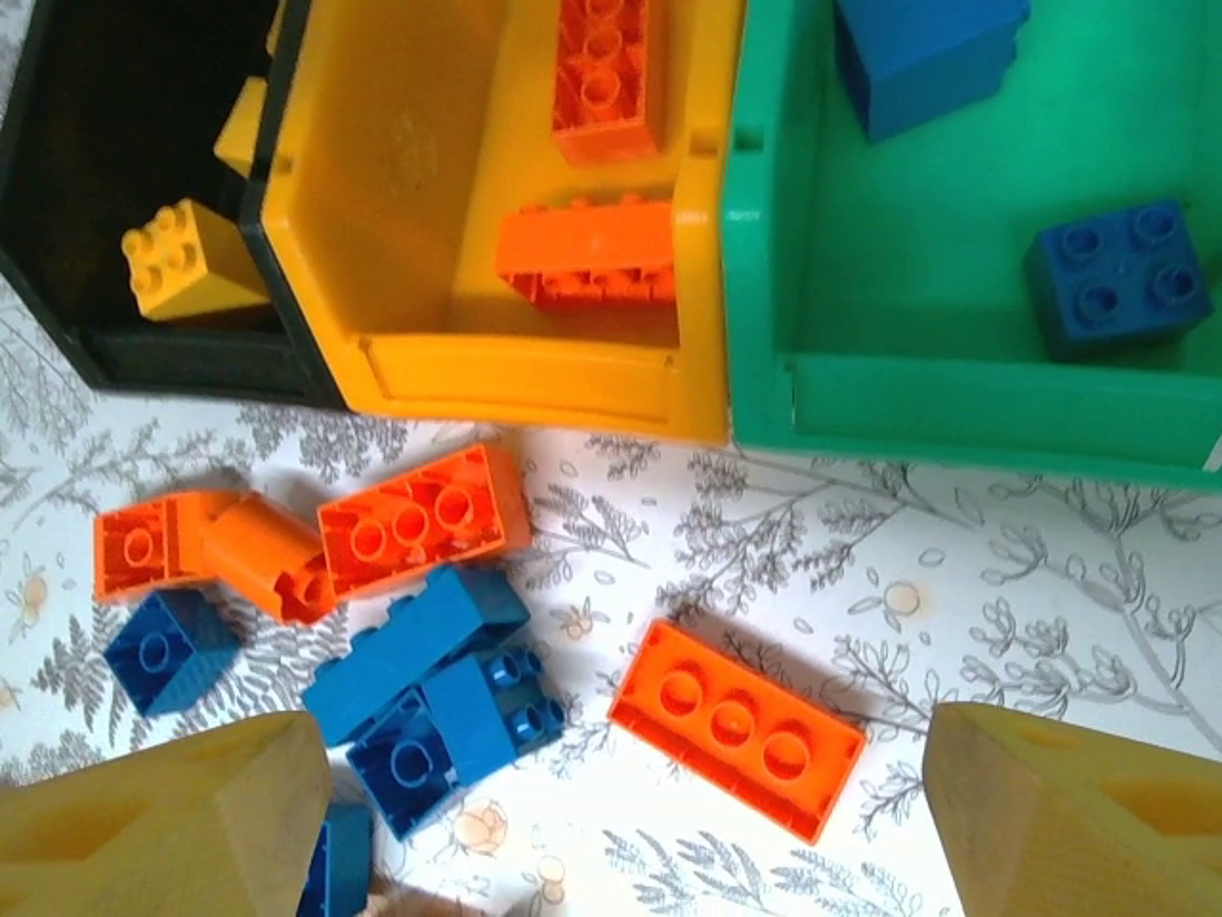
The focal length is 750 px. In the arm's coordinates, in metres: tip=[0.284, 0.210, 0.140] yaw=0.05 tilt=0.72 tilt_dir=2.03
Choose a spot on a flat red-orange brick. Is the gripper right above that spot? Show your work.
Flat red-orange brick: at (737, 726)
Spot straight below the gripper: (766, 675)
Error right in the image ≈ -0.009 m
Error up in the image ≈ -0.014 m
Image right, in the arm's axes = (cos(yaw), sin(yaw)) = (cos(0.05), sin(0.05)) = (0.999, 0.050)
Image up, in the arm's axes = (-sin(yaw), cos(yaw)) = (-0.050, 0.999)
Move = error right · image right + error up · image up = -0.009 · (0.999, 0.050) + (-0.014) · (-0.050, 0.999) = (-0.008, -0.014) m
New position = tip + move = (0.284, 0.210) + (-0.008, -0.014) = (0.276, 0.196) m
Distance to move = √((-0.008)² + (-0.014)²) = 0.016 m
Lined up (within 0.02 m)? 0.016 < 0.02, so yes
